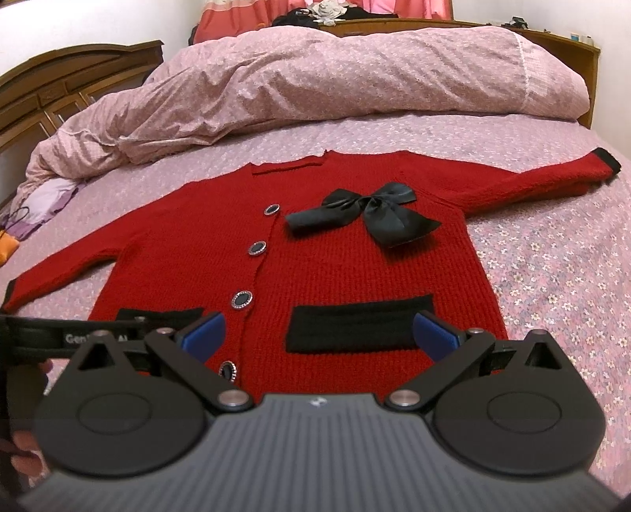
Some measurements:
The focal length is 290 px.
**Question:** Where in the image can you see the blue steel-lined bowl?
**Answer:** blue steel-lined bowl not visible

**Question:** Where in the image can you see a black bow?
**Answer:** (366,215)

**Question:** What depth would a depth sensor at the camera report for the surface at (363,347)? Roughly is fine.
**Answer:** around 16 cm

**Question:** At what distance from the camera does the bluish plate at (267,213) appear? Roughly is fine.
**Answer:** not in view

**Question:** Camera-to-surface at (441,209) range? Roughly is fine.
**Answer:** around 25 cm

